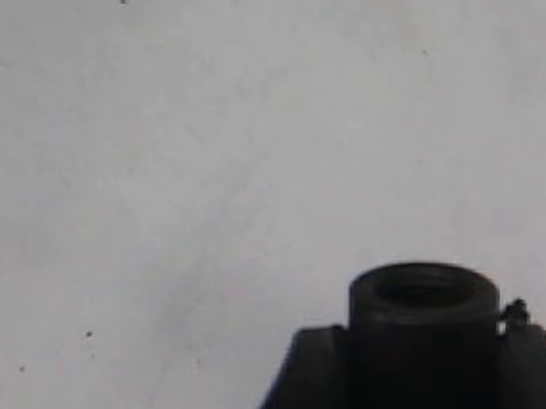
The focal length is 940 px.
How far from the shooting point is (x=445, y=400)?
0.10 meters

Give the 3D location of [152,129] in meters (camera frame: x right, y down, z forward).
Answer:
(-0.039, -0.025, 0.315)

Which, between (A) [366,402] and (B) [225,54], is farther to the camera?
(B) [225,54]

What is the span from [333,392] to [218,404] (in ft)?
0.71

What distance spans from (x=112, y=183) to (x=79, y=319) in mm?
44

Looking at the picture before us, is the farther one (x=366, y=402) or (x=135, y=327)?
(x=135, y=327)

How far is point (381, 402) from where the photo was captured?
10.6 centimetres

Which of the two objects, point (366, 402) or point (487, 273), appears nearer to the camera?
point (366, 402)

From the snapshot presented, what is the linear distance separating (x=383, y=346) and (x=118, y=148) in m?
0.22

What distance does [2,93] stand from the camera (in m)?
0.32

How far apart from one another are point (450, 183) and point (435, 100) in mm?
27

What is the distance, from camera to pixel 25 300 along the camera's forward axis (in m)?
0.32

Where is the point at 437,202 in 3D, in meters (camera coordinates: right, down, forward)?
(0.052, 0.000, 0.297)

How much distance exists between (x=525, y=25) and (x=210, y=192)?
0.12m

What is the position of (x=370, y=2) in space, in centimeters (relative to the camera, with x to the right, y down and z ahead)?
(3.1, -6.5, 30.0)

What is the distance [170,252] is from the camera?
1.032 ft

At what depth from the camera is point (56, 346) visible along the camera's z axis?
1.057 feet

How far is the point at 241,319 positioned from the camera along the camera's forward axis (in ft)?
1.02

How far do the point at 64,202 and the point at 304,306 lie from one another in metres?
0.09

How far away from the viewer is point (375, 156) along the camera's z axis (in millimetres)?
301

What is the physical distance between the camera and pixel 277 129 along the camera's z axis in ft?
1.01
